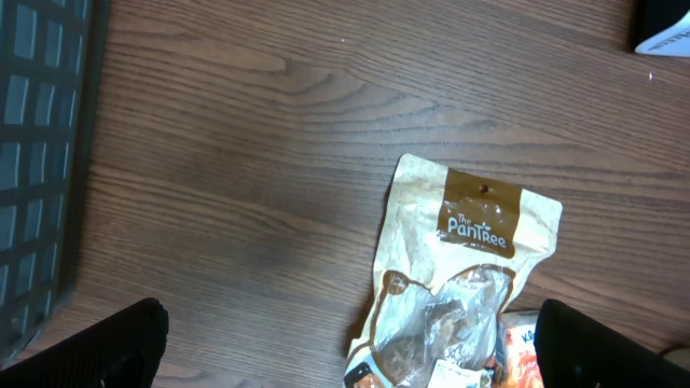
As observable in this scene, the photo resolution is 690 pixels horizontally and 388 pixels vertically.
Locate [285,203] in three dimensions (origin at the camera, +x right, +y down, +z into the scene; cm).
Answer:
(-5.2, 0.7, 30.1)

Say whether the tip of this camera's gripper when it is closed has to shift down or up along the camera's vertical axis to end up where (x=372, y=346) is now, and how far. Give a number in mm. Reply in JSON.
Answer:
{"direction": "down", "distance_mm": 98}

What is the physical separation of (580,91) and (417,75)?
0.478ft

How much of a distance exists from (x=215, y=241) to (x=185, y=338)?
94 mm

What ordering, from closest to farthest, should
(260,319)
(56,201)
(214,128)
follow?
1. (56,201)
2. (214,128)
3. (260,319)

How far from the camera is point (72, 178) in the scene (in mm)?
270

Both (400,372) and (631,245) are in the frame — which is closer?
(400,372)

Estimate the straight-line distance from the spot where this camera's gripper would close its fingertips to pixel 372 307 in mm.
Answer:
219

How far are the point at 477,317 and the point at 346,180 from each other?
0.164 metres

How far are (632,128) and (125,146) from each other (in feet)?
1.443

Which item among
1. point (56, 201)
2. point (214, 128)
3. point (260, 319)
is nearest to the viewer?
point (56, 201)

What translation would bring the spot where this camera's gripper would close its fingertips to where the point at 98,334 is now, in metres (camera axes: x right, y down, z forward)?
(-0.049, -0.006, -0.025)

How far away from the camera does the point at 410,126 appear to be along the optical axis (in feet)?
0.981

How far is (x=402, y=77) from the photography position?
29.4 cm

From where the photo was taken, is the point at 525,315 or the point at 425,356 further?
the point at 525,315

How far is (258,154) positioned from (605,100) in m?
0.307

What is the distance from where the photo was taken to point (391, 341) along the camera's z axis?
30.4cm

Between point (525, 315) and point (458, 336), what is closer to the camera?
point (458, 336)

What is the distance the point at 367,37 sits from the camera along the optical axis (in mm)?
288

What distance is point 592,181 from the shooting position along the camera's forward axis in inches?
12.39

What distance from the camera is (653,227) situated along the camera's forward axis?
0.324 metres

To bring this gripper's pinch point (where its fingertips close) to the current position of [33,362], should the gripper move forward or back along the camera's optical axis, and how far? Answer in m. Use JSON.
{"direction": "back", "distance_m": 0.036}

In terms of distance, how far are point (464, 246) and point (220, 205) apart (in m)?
0.207

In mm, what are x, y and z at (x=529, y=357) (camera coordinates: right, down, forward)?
(47, 42, 89)

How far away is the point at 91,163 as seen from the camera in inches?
11.31

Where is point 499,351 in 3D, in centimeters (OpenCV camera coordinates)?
(13.7, 13.9, 30.9)

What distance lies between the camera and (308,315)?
0.315m
